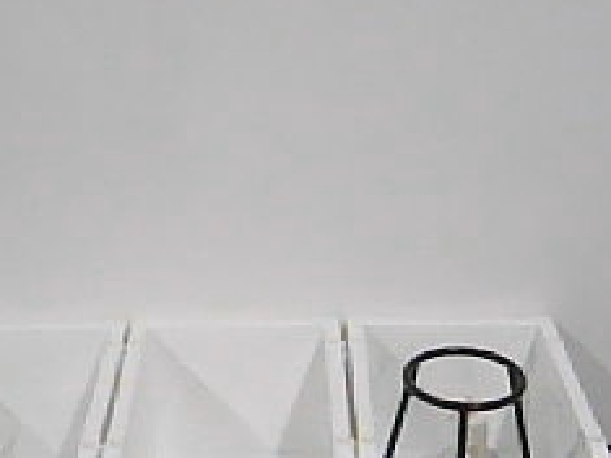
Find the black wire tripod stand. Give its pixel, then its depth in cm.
(466, 381), 95.7 cm
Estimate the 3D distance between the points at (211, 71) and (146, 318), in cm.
19.0
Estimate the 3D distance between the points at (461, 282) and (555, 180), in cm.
10.0
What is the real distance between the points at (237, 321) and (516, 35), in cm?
28.5
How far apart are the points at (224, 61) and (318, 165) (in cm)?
9.8
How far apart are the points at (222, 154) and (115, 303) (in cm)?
13.8
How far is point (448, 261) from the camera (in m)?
0.935
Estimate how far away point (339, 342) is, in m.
0.926
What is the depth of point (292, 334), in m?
0.946
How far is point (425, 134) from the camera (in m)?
0.895
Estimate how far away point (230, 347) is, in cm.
94.7
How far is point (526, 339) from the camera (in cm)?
94.2
